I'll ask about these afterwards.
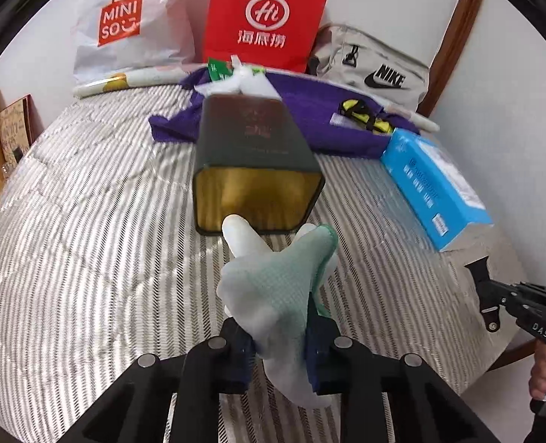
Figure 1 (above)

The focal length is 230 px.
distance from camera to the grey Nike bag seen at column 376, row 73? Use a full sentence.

The distance between the lens and the grey Nike bag seen at column 376, row 73 is 420 millimetres.

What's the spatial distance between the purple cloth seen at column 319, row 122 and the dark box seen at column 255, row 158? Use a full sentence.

The distance of the purple cloth seen at column 319, row 122 from the dark box seen at column 255, row 158 is about 149 millimetres.

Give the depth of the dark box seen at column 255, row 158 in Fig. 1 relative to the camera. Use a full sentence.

The dark box seen at column 255, row 158 in Fig. 1 lies at roughly 127 millimetres from the camera.

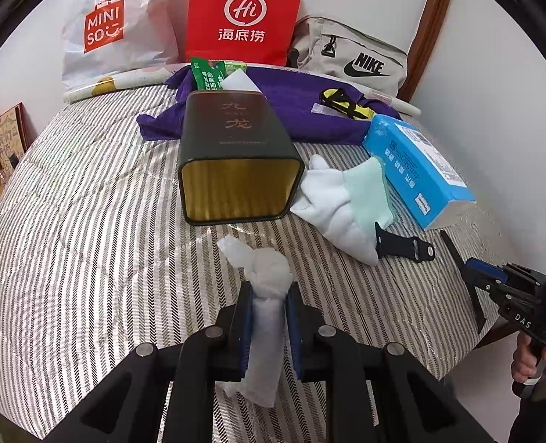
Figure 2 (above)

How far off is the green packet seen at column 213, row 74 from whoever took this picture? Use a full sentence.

The photo places the green packet seen at column 213, row 74 at a depth of 266 millimetres.

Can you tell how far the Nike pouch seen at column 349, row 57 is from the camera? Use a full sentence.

Relative to the camera, the Nike pouch seen at column 349, row 57 sits at a depth of 407 millimetres.

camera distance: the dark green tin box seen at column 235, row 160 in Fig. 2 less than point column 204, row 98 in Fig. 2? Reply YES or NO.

YES

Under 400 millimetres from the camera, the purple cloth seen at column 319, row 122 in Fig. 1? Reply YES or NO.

YES

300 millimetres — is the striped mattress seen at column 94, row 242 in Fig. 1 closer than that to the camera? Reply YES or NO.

YES

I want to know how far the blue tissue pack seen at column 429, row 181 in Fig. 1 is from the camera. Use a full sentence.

The estimated depth of the blue tissue pack seen at column 429, row 181 in Fig. 1 from the camera is 212 millimetres.

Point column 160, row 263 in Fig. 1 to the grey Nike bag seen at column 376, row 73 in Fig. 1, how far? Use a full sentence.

The Euclidean distance from point column 160, row 263 in Fig. 1 to the grey Nike bag seen at column 376, row 73 in Fig. 1 measures 565 millimetres.

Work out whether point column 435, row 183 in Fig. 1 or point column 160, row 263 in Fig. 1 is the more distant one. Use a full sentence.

Measured from the camera, the farther of point column 435, row 183 in Fig. 1 and point column 160, row 263 in Fig. 1 is point column 435, row 183 in Fig. 1.

